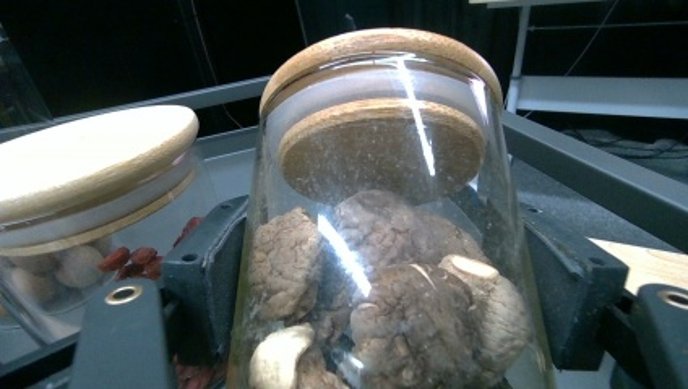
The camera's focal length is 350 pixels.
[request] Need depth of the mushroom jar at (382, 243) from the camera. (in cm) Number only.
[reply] 6.2
